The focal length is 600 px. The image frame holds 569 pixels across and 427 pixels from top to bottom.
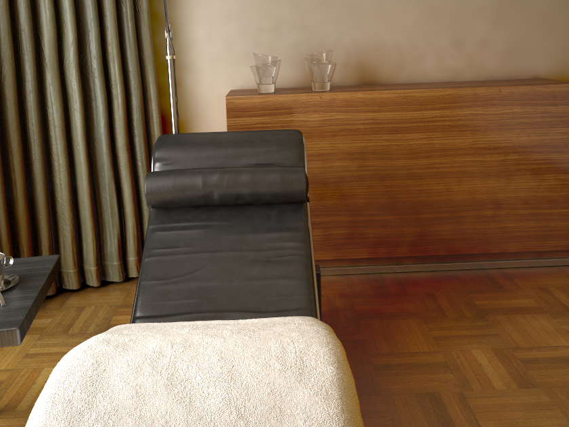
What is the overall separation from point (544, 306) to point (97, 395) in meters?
2.03

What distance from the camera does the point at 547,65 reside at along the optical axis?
3148mm

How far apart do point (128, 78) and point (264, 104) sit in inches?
26.6

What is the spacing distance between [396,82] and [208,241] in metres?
1.61

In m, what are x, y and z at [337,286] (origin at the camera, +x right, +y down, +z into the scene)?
(0.25, 0.34, 2.85)

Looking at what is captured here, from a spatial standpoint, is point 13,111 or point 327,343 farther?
point 13,111

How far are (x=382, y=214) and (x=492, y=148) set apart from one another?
605mm

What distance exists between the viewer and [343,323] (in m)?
2.50

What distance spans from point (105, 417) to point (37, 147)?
70.8 inches

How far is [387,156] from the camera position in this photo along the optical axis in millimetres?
2817

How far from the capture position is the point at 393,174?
284 centimetres

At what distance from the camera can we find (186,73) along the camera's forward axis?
3.11m

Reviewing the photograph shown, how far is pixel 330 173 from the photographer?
2.83 meters

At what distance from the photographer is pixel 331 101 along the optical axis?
2.74m

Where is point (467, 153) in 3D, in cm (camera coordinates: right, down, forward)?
(87, -29, 282)

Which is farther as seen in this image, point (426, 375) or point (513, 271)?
point (513, 271)

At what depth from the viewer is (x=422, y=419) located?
1.88 m

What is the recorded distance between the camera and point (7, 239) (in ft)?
8.41

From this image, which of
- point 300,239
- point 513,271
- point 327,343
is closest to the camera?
point 327,343

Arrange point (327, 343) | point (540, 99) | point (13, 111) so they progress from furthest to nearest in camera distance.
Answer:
point (540, 99), point (13, 111), point (327, 343)

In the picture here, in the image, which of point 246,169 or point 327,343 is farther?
point 246,169

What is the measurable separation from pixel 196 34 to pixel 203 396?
2.31m

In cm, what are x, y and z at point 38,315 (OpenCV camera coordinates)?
(-107, 44, 266)
